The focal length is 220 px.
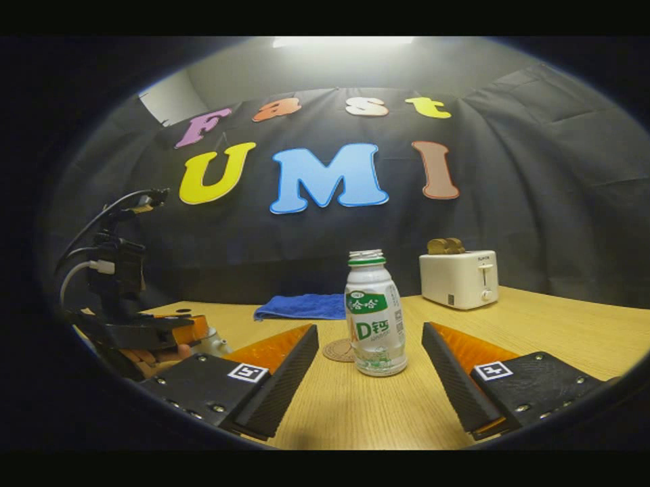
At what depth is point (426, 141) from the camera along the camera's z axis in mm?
654

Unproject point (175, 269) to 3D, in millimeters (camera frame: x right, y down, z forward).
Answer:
(-591, 92, 716)

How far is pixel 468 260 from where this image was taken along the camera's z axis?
380mm

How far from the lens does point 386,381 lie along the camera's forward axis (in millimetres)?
195

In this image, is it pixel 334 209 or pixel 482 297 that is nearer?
pixel 482 297

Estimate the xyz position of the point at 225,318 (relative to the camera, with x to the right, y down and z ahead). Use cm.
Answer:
(-27.5, 21.6, 52.3)

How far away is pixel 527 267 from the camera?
1.722 ft

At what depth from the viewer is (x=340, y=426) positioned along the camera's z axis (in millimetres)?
127

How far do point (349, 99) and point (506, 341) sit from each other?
995 millimetres

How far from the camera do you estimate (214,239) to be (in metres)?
0.713

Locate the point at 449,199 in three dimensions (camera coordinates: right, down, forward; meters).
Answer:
(0.392, -0.174, 0.628)

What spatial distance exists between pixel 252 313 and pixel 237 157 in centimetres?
61.7

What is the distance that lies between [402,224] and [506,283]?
1.396 ft

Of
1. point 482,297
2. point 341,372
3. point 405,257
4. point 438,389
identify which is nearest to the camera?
point 438,389

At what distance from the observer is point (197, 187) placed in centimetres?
75.0

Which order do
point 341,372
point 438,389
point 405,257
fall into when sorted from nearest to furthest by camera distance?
point 438,389 < point 341,372 < point 405,257

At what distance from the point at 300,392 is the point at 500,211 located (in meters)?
0.800

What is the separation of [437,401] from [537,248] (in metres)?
0.772

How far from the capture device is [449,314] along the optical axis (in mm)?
380

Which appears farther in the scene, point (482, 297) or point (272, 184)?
point (272, 184)

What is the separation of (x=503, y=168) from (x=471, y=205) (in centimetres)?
25.3

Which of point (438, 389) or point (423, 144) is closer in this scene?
point (438, 389)

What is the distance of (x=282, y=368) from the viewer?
86 millimetres
